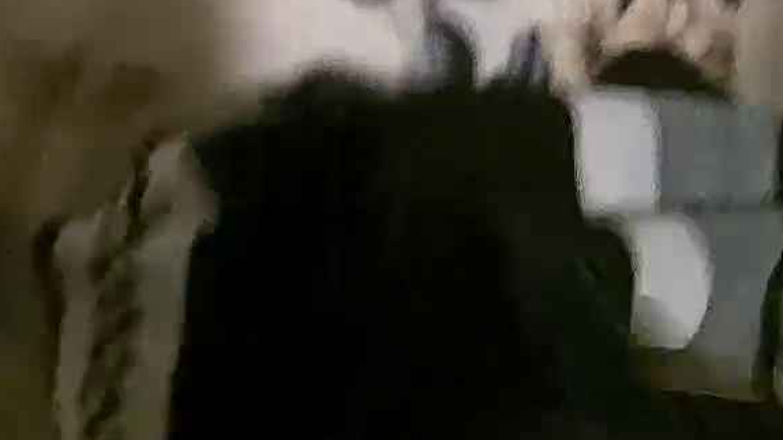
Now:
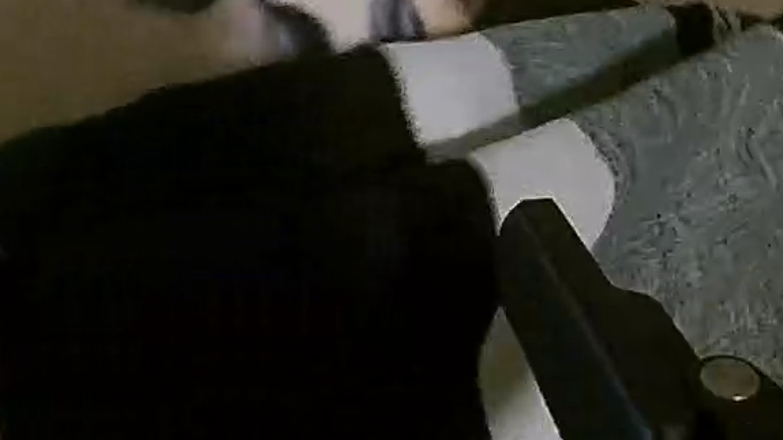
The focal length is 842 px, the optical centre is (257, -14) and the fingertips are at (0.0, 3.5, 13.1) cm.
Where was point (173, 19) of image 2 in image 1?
[350, 2]
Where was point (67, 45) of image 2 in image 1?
[251, 0]
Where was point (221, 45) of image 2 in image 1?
[386, 38]
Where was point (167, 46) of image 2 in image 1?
[339, 26]
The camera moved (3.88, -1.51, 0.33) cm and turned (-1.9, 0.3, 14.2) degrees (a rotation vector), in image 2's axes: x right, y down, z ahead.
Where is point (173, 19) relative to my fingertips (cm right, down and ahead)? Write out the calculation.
Same point in image 1: (350, 2)
Lens distortion: small
Without the rotation = (350, 2) rotated by (1.9, -0.3, -14.2) degrees = (343, -48)
Parallax in x = 343 − 173 = 170 px
Pixels from centre = 343 − 257 = 86 px
Depth = (focal length × move right − pixels from centre × move ahead) ÷ parallax = (842 × 3.88 − 86 × 0.33) ÷ 170 = (3266.96 − 28.38) ÷ 170 = 3238.58 ÷ 170 = 19.1 cm
Right of the camera = (x − centre x) × depth ÷ focal length = (173 − 257) × 19.1 ÷ 842 = -1.9 cm
Down from the camera = (y − centre y) × depth ÷ focal length = (19 − (-14)) × 19.1 ÷ 842 = 0.7 cm
Offset = (right, down, depth) − fingertips = (-1.9, 0.7, 19.1) − (0.0, 3.5, 13.1) = (-1.9, -2.8, 6.0) cm
Between the fingers? no
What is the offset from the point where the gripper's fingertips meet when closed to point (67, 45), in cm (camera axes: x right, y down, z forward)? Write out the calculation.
Same point in image 1: (251, 0)
Lens distortion: small
Without the rotation = (251, 0) rotated by (1.9, -0.3, -14.2) degrees = (247, -26)
Parallax in x = 247 − 67 = 180 px
Pixels from centre = 247 − 257 = -10 px
Depth = (focal length × move right − pixels from centre × move ahead) ÷ parallax = (842 × 3.88 − (-10) × 0.33) ÷ 180 = (3266.96 − (-3.3)) ÷ 180 = 3270.26 ÷ 180 = 18.2 cm
Right of the camera = (x − centre x) × depth ÷ focal length = (67 − 257) × 18.2 ÷ 842 = -4.1 cm
Down from the camera = (y − centre y) × depth ÷ focal length = (45 − (-14)) × 18.2 ÷ 842 = 1.3 cm
Offset = (right, down, depth) − fingertips = (-4.1, 1.3, 18.2) − (0.0, 3.5, 13.1) = (-4.1, -2.2, 5.1) cm
Between the fingers? no
